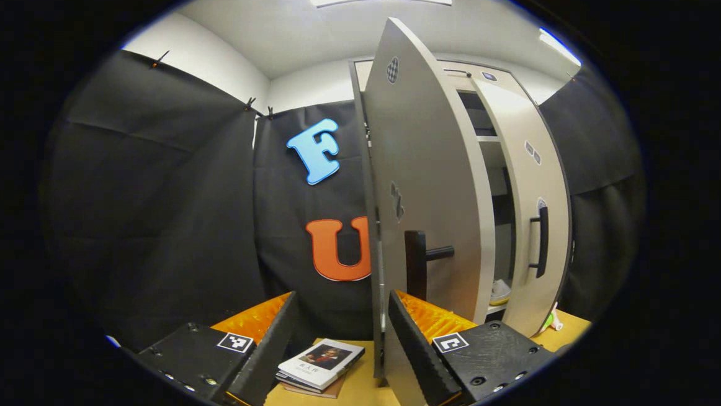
Depth estimate for the surface at x=407, y=351, please. 79 mm
Please report the distance between the lens and the surface at x=496, y=107. 352 mm
Which of the two, the surface at x=280, y=154 or the surface at x=334, y=84, is further from the camera? the surface at x=334, y=84
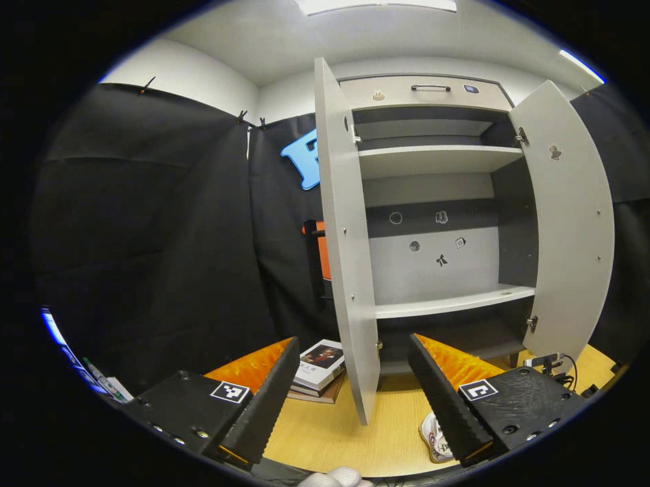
Depth estimate for the surface at x=485, y=130, please. 467 mm
Please report the distance between the lens and the surface at x=215, y=325. 746 mm
Which of the two, the surface at x=470, y=104 or the surface at x=432, y=330, is further from the camera? the surface at x=432, y=330
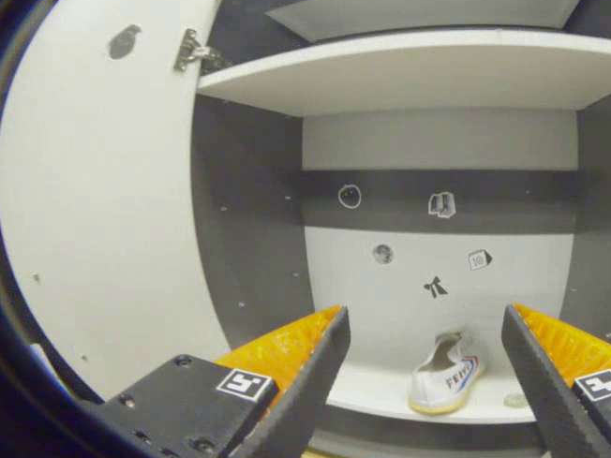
Depth estimate for the surface at x=425, y=317, please. 505 mm
Please report the distance between the lens and the surface at x=454, y=120. 406 mm
Which of the two, the surface at x=463, y=67 or the surface at x=373, y=313, is further from the camera? the surface at x=373, y=313
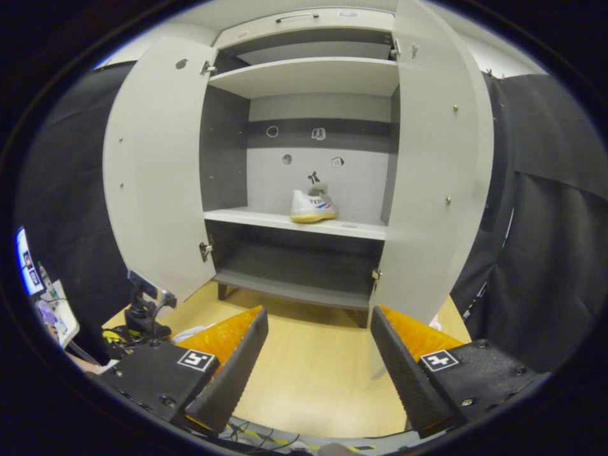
Depth estimate for the surface at x=356, y=305, please. 454 mm
Please report the distance between the lens and the surface at x=375, y=235. 408 mm
Which of the two, the surface at x=470, y=146 or the surface at x=320, y=360, is further from the camera? the surface at x=320, y=360
